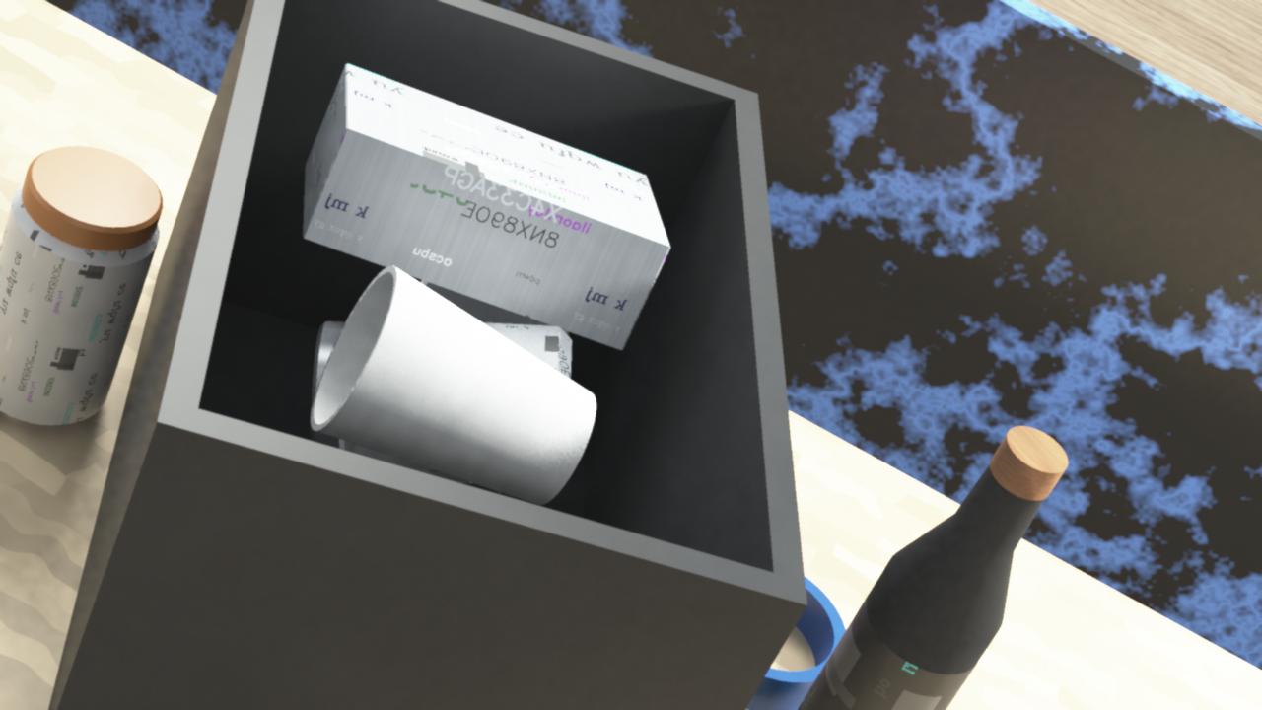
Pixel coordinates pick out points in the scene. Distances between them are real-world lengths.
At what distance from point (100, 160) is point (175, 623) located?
292 mm

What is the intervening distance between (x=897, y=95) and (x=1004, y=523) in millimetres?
514

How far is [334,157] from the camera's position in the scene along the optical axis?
42.03 inches

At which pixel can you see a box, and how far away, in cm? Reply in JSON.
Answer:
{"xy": [482, 208], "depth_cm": 108.5}

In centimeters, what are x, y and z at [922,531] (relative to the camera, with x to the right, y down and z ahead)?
(16.8, 10.2, 138.1)

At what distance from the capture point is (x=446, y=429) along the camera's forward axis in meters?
1.004

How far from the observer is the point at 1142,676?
135.4cm

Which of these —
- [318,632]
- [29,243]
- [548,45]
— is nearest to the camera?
[318,632]

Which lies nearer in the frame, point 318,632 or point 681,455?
point 318,632

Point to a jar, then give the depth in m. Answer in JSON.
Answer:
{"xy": [72, 280], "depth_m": 1.113}

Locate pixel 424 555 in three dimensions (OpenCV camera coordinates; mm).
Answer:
(-79, 77, 917)

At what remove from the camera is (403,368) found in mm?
990

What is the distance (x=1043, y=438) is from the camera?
1.068 metres

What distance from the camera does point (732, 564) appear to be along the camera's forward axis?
0.937 m

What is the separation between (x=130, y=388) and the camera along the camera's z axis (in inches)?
47.21

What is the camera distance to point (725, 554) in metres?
1.011

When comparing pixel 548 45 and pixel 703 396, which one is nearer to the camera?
pixel 703 396

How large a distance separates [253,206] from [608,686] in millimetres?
411

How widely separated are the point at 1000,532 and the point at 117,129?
0.597 meters
